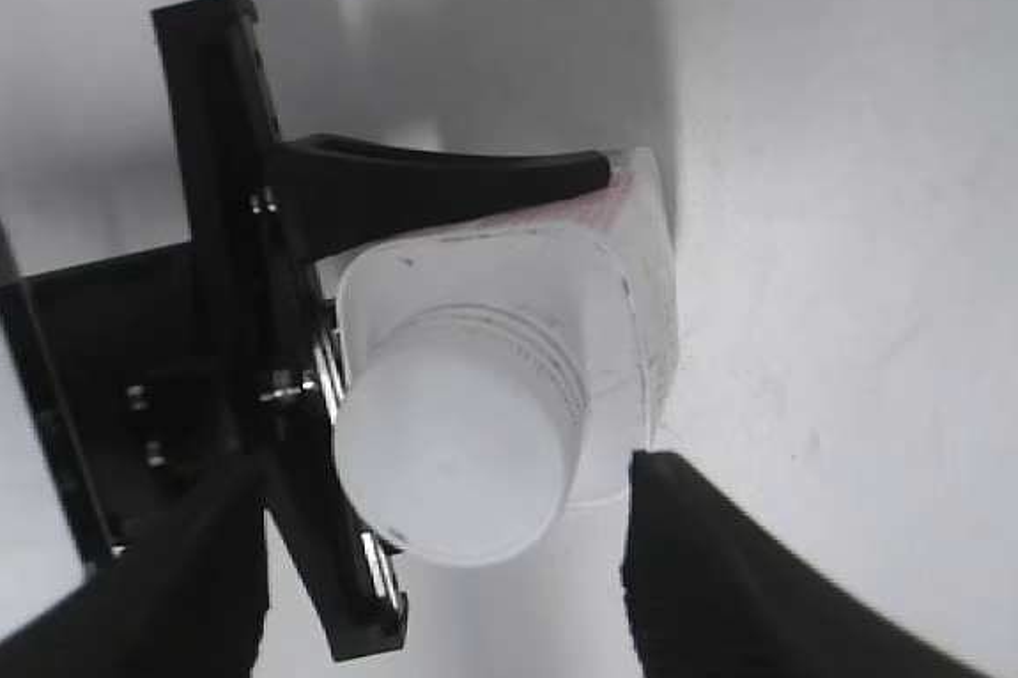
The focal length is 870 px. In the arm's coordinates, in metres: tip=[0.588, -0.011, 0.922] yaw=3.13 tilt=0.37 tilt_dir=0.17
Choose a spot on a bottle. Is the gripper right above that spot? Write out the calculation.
Bottle: pixel (601, 308)
Going straight down, the gripper lands at: (493, 435)
Error right in the picture ≈ 0.010 m
Error up in the picture ≈ 0.008 m
Picture right, in the arm's axes = (cos(yaw), sin(yaw)) = (cos(3.13), sin(3.13)) = (-1.000, 0.012)
Picture up, in the arm's axes = (-sin(yaw), cos(yaw)) = (-0.012, -1.000)
Move = error right * picture right + error up * picture up = 0.010 * (-1.000, 0.012) + 0.008 * (-0.012, -1.000) = (-0.010, -0.008) m
New position = tip + move = (0.588, -0.011) + (-0.010, -0.008) = (0.578, -0.019) m
Length of the move = sqrt((-0.010)^2 + (-0.008)^2) = 0.013 m
Lined up (within 0.02 m)? 0.013 < 0.02, so yes
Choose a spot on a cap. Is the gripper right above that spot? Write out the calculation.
Cap: pixel (448, 448)
Going straight down, the gripper lands at: (493, 435)
Error right in the picture ≈ -0.007 m
Error up in the picture ≈ -0.004 m
Picture right, in the arm's axes = (cos(yaw), sin(yaw)) = (cos(3.13), sin(3.13)) = (-1.000, 0.012)
Picture up, in the arm's axes = (-sin(yaw), cos(yaw)) = (-0.012, -1.000)
Move = error right * picture right + error up * picture up = -0.007 * (-1.000, 0.012) + (-0.004) * (-0.012, -1.000) = (0.007, 0.004) m
New position = tip + move = (0.588, -0.011) + (0.007, 0.004) = (0.595, -0.007) m
Length of the move = sqrt(0.007^2 + 0.004^2) = 0.008 m
Lined up (within 0.02 m)? 0.008 < 0.02, so yes
